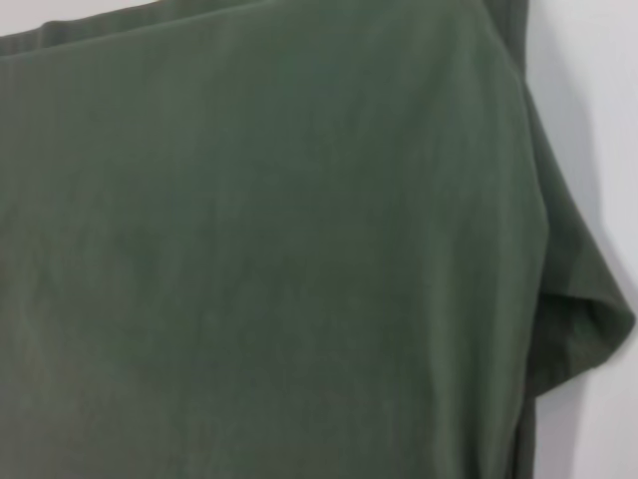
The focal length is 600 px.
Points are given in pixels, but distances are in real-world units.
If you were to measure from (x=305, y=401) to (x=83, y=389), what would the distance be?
100 millimetres

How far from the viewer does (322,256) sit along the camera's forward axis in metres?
0.233

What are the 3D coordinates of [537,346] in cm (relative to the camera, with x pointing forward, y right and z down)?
(19.8, 6.9, 3.4)

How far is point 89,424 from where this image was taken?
0.806ft

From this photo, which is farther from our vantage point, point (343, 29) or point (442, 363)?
point (343, 29)

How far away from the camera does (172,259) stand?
10.15 inches

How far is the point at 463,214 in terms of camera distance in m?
0.218

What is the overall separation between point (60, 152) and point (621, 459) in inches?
10.88

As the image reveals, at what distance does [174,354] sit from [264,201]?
72mm

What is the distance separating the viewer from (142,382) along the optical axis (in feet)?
0.798

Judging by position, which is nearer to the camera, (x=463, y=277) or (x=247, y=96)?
(x=463, y=277)

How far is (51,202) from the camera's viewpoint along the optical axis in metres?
0.296

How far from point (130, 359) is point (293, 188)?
0.097m

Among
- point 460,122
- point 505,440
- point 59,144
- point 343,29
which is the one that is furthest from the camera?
point 59,144

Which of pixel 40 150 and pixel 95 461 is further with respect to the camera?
pixel 40 150

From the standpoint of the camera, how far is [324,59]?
0.264m

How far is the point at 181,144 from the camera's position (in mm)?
277

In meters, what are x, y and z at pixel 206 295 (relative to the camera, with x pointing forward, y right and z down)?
(0.246, -0.048, 0.022)

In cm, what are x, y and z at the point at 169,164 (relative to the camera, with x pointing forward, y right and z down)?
(27.6, -7.1, -3.5)

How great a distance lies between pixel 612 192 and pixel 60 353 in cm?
22.9

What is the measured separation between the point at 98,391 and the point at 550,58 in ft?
0.732

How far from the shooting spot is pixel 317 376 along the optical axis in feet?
0.714

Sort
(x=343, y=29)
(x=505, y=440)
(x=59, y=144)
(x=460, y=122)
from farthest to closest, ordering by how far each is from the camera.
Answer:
(x=59, y=144) > (x=343, y=29) > (x=460, y=122) > (x=505, y=440)
